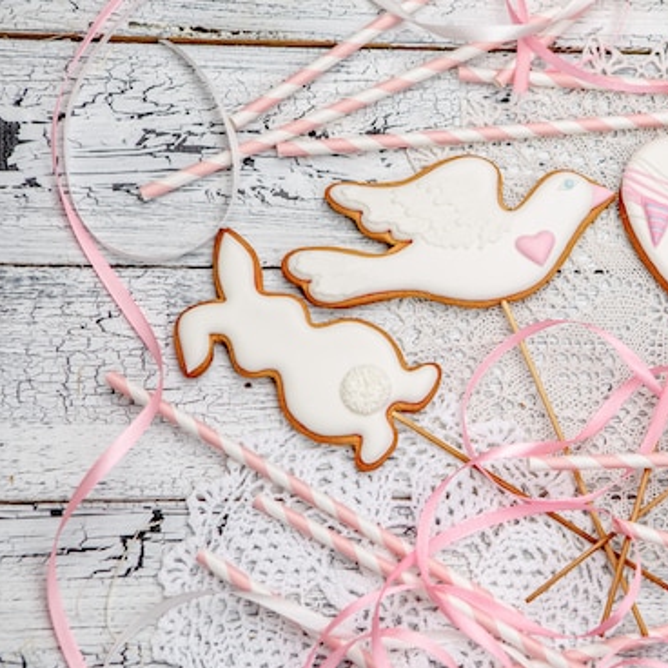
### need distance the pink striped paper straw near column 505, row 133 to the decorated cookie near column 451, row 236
5.4 cm

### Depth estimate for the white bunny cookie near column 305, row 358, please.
68.5 cm

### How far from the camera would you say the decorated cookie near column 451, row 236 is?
69.6 cm

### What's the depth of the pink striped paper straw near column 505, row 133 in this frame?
71.3 cm

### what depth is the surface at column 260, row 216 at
70.8 cm

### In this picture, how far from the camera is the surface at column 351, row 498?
68.7 cm

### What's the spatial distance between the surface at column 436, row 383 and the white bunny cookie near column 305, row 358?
5.5 cm

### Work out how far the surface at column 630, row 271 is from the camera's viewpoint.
71.4 cm

